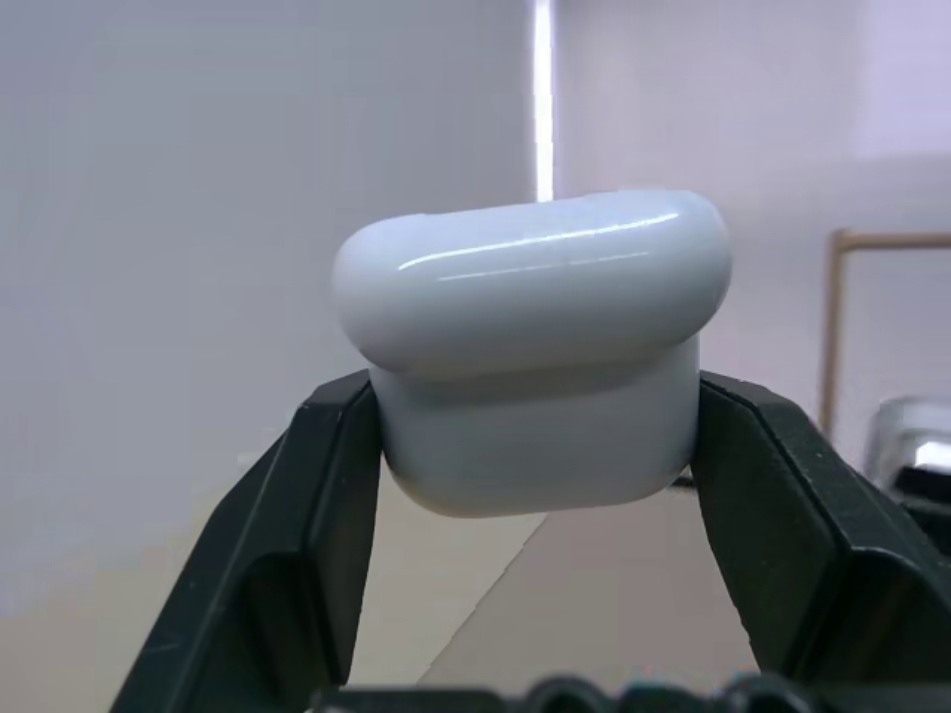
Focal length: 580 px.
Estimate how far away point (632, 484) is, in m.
0.089
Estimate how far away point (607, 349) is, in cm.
7.7
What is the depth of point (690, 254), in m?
0.072
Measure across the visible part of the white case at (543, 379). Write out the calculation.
True size ~ 4.7 cm
Endpoints: (523, 203), (559, 510)
Size in pixels = sqrt((559 - 523)**2 + (510 - 203)**2) = 309 px
